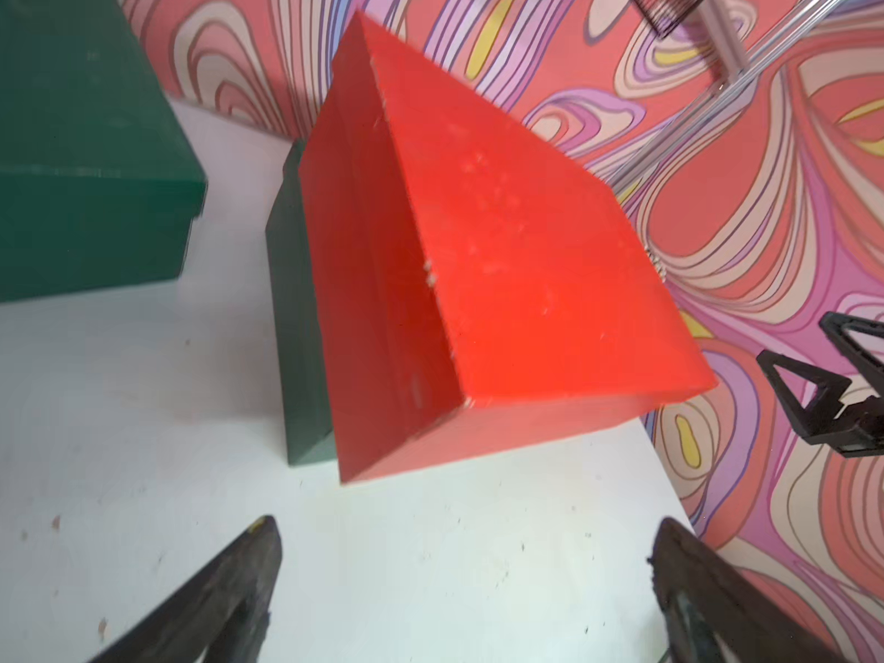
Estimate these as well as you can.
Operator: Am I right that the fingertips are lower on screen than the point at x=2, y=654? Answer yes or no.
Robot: no
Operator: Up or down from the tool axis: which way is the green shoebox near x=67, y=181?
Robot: up
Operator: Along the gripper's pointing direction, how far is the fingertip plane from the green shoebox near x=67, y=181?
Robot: 16.0cm
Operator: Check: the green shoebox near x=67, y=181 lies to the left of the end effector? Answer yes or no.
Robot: yes
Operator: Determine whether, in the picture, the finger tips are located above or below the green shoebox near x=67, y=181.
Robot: below
